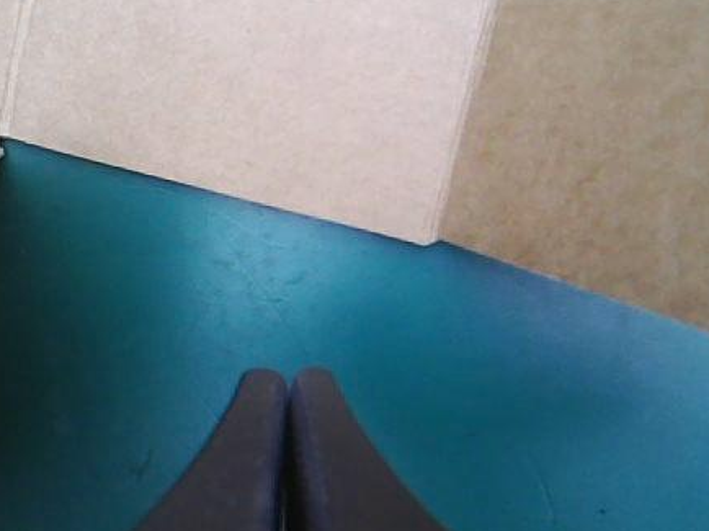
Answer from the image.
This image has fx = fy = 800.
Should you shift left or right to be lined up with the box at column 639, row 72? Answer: right
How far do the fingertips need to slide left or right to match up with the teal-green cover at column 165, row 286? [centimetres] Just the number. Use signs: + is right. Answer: -2.7
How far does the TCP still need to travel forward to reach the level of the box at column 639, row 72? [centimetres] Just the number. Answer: 2.5
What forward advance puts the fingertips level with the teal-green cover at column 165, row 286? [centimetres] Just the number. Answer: 6.1
